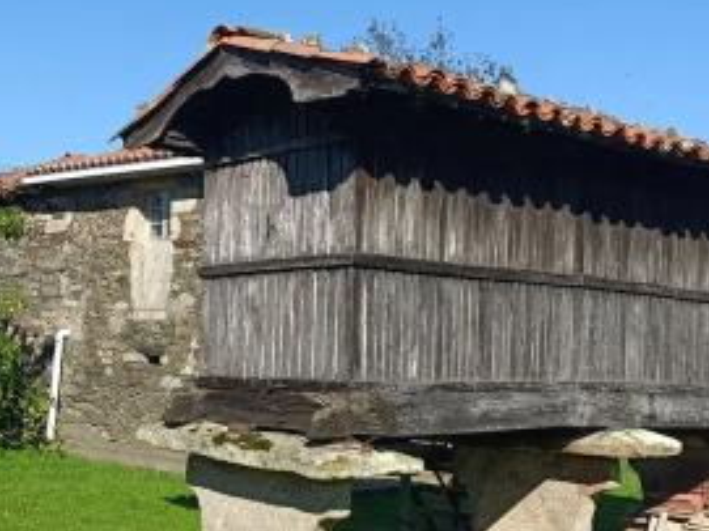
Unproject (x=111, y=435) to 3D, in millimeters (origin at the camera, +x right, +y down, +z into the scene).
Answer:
(-3097, 2167, 14376)

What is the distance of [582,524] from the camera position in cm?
890

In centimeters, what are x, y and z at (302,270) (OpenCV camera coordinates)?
(-33, 3, 725)

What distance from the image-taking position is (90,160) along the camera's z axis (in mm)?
14350

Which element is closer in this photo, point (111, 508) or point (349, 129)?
point (349, 129)

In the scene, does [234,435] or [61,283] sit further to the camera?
[61,283]

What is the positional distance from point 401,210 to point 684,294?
10.7 feet

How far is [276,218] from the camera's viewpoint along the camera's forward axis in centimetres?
751

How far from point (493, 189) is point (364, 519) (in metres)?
5.31

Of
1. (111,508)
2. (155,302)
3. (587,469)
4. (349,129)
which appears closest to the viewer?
(349,129)

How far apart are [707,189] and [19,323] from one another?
9.63 m

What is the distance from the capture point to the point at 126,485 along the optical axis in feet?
41.4

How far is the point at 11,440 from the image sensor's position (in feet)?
48.6

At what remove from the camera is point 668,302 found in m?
9.41

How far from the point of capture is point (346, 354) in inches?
272

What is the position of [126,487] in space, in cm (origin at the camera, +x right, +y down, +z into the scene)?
(-251, 246, 1244)

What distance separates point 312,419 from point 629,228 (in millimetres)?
3375

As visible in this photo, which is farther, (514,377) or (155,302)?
(155,302)

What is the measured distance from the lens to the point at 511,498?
9.22 metres

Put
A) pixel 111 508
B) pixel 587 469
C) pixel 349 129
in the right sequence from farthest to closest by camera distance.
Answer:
1. pixel 111 508
2. pixel 587 469
3. pixel 349 129

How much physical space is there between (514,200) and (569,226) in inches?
25.4

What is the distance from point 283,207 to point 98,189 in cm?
769

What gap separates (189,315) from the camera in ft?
43.9
